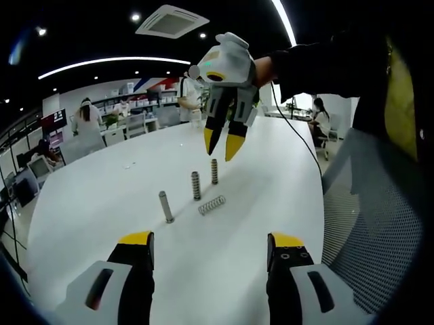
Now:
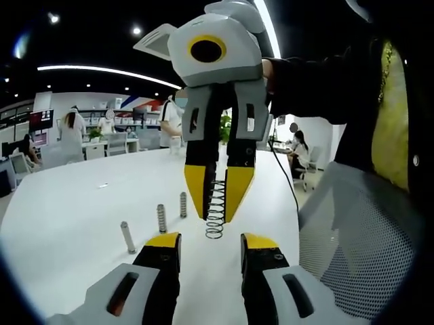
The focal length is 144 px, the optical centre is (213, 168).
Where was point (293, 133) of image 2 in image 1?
[312, 101]
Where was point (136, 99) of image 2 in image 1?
[148, 81]
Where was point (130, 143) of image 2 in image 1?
[149, 123]
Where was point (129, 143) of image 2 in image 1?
[147, 123]
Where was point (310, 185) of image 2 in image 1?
[331, 154]
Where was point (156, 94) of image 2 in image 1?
[168, 72]
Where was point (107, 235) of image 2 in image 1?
[142, 209]
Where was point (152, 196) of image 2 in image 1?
[182, 167]
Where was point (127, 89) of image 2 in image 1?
[136, 72]
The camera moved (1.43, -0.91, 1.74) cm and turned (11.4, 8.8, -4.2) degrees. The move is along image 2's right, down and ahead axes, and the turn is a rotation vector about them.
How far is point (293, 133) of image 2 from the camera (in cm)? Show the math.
Same point in image 1: (312, 101)
Lens distortion: too large to triangulate
Depth by eye ≈ 283.1 cm
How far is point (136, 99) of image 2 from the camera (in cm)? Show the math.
Same point in image 1: (148, 81)
Lens distortion: too large to triangulate
Depth by eye ≈ 471.2 cm
